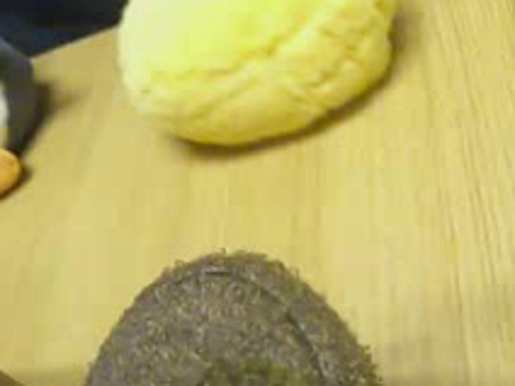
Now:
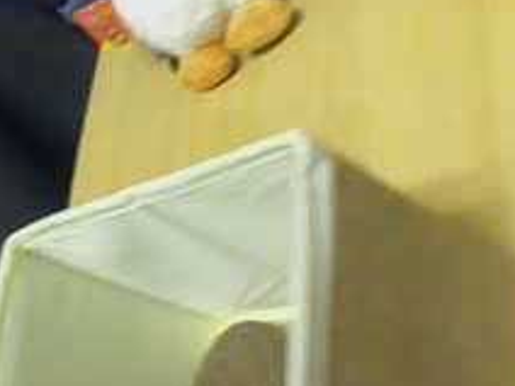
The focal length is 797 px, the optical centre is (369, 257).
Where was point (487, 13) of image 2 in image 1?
[191, 199]
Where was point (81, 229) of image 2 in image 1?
out of view
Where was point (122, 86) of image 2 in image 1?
out of view
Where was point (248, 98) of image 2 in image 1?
out of view
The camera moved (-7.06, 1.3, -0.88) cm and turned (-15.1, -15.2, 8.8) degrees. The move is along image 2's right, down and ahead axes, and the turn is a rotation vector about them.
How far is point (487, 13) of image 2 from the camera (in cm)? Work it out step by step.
Same point in image 1: (191, 199)
Lens distortion: too large to triangulate
Estimated depth: about 45.7 cm
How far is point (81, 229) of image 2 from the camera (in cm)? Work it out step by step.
Same point in image 1: out of view, so can't triangulate
Estimated depth: about 33.7 cm
